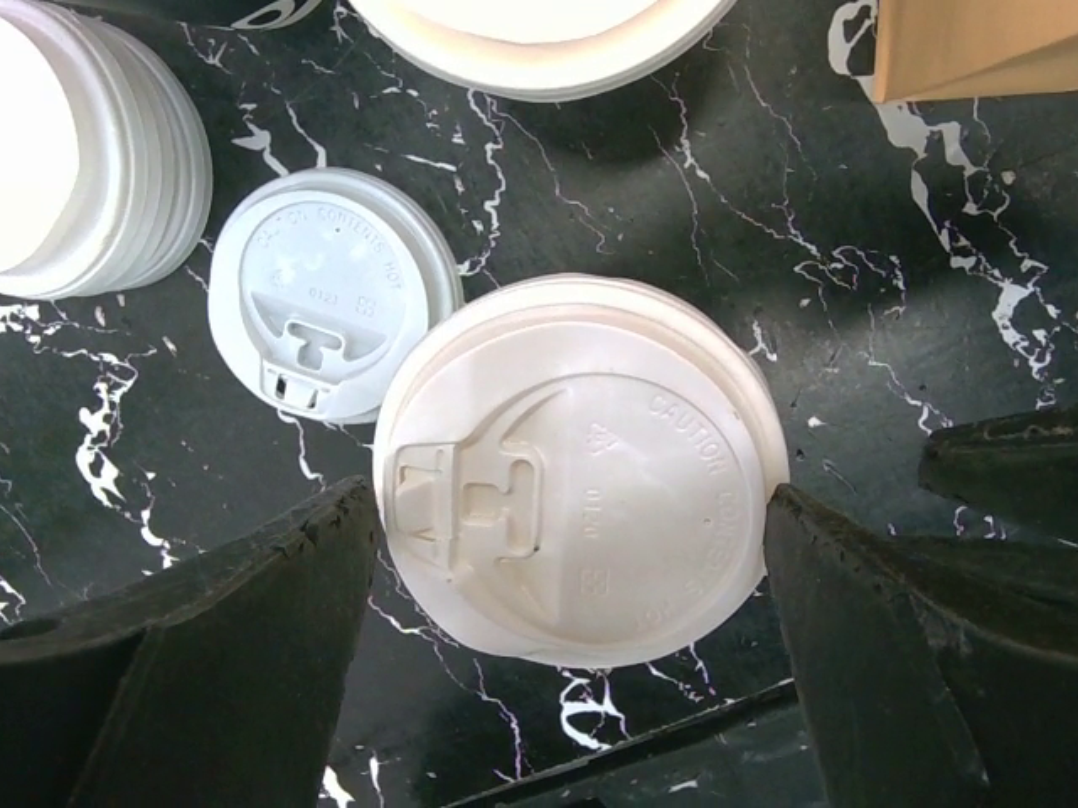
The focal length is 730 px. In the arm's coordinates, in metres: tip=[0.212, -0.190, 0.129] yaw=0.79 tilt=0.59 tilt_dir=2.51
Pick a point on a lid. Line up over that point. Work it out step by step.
Lid: at (332, 261)
Spot straight below the gripper: (568, 497)
Offset right in the image ≈ -0.091 m
Offset up in the image ≈ 0.038 m
Image right, in the arm's axes = (cos(yaw), sin(yaw)) = (cos(0.79), sin(0.79)) = (0.704, 0.710)
Image up, in the arm's axes = (-sin(yaw), cos(yaw)) = (-0.710, 0.704)
Move = offset right × image right + offset up × image up = -0.091 × (0.704, 0.710) + 0.038 × (-0.710, 0.704) = (-0.091, -0.038) m
Target = tip + move = (0.212, -0.190) + (-0.091, -0.038) = (0.121, -0.228) m
Length of the move = √((-0.091)² + (-0.038)²) = 0.099 m
Lined up before the move (within 0.02 m)? 0.099 ≥ 0.02, so no
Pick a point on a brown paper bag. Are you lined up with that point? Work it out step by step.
Brown paper bag: at (962, 49)
Spot straight below the gripper: (568, 497)
Offset right in the image ≈ 0.080 m
Offset up in the image ≈ 0.090 m
Image right, in the arm's axes = (cos(yaw), sin(yaw)) = (cos(0.79), sin(0.79)) = (0.704, 0.710)
Image up, in the arm's axes = (-sin(yaw), cos(yaw)) = (-0.710, 0.704)
Move = offset right × image right + offset up × image up = 0.080 × (0.704, 0.710) + 0.090 × (-0.710, 0.704) = (-0.008, 0.120) m
Target = tip + move = (0.212, -0.190) + (-0.008, 0.120) = (0.204, -0.070) m
Length of the move = √((-0.008)² + 0.120²) = 0.120 m
Lined up (within 0.02 m)? 0.120 ≥ 0.02, so no
